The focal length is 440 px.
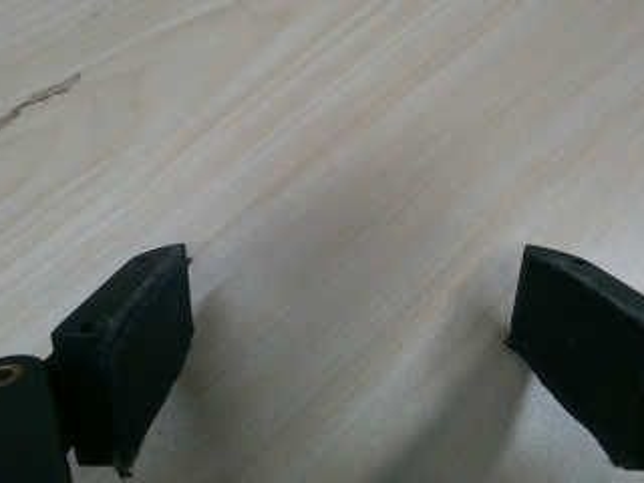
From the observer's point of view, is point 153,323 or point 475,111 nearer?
point 153,323

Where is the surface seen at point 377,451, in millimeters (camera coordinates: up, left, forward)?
(-48, -13, 100)

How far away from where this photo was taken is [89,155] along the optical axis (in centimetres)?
13.0

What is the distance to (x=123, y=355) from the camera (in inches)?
2.57

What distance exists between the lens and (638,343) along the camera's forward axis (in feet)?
0.211

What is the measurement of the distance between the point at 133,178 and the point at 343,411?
0.088 metres

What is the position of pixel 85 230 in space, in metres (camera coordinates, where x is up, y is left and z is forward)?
(0.003, 0.066, 0.121)

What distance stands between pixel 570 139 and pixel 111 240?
13.9 cm

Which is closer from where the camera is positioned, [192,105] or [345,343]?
[345,343]

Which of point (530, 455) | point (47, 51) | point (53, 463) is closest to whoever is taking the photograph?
point (53, 463)

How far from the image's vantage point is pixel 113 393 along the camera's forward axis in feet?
0.205

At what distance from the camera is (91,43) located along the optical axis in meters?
0.148

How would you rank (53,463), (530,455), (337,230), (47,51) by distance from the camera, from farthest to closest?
(47,51), (337,230), (530,455), (53,463)

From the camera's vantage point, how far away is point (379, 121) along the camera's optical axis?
0.449ft

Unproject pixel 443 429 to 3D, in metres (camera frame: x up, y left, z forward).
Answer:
(-0.044, -0.028, 0.102)

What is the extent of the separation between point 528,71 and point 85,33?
15.2cm

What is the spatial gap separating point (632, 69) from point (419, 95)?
2.90 inches

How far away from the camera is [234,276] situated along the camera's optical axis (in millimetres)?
116

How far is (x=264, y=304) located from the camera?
0.371 feet

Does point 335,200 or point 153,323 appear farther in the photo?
point 335,200

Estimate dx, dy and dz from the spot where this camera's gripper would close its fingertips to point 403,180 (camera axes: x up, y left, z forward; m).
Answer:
(0.026, -0.016, 0.015)

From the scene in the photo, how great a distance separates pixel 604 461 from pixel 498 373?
0.029m

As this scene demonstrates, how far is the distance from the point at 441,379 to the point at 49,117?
13.9cm

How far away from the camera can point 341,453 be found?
0.100 metres

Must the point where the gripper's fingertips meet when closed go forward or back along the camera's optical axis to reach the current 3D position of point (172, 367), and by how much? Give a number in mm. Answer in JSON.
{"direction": "back", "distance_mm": 31}

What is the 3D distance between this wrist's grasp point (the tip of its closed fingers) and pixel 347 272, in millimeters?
4

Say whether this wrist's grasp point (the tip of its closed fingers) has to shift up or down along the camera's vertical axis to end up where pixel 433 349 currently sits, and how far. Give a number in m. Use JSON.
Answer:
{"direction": "down", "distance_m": 0.019}
